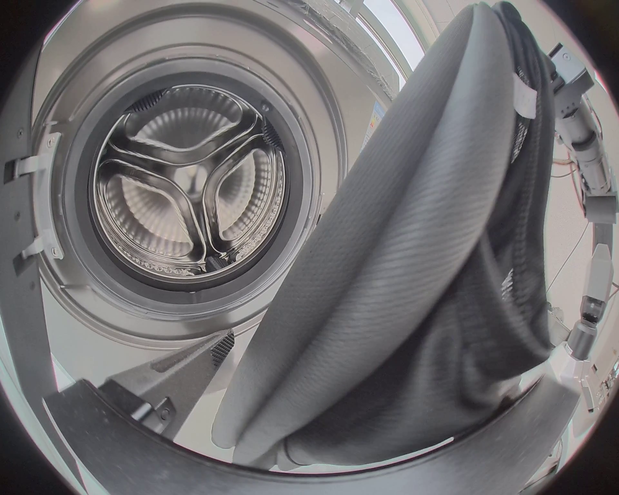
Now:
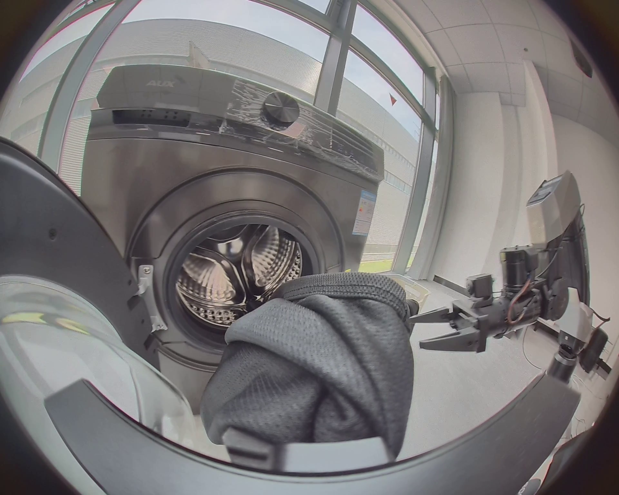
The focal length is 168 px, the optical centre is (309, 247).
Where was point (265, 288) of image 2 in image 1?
[232, 243]
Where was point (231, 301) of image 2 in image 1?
[187, 257]
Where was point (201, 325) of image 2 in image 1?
[128, 270]
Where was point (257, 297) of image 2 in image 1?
[221, 254]
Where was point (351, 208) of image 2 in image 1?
[362, 116]
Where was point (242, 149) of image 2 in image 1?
out of view
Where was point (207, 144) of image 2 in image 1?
out of view
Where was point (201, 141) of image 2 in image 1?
out of view
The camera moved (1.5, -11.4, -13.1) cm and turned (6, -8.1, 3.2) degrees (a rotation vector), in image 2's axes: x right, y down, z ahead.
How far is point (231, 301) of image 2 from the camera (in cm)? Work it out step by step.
Match in image 1: (187, 257)
Lens distortion: too large to triangulate
Depth ≈ 58.3 cm
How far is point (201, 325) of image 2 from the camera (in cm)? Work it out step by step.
Match in image 1: (128, 270)
Lens distortion: too large to triangulate
Depth ≈ 31.6 cm
